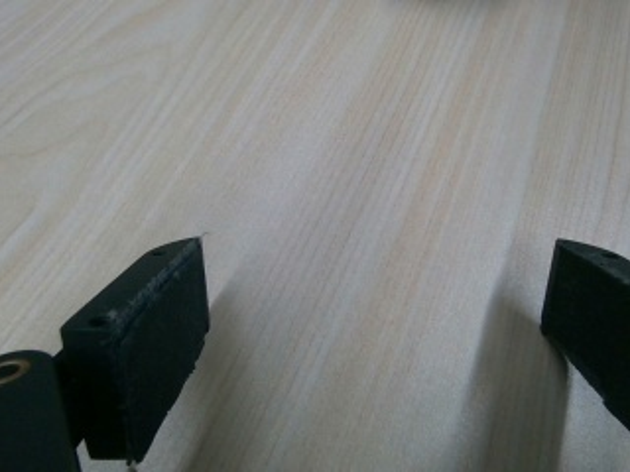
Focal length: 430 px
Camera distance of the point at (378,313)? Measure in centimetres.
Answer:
10 centimetres.
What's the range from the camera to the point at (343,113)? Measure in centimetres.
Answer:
It's about 13 centimetres away.
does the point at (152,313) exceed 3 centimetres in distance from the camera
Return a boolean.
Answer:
true
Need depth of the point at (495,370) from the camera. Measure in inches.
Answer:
4 inches.
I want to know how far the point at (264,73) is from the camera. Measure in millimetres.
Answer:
145 millimetres.
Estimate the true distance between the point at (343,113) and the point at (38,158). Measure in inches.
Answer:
roughly 4 inches
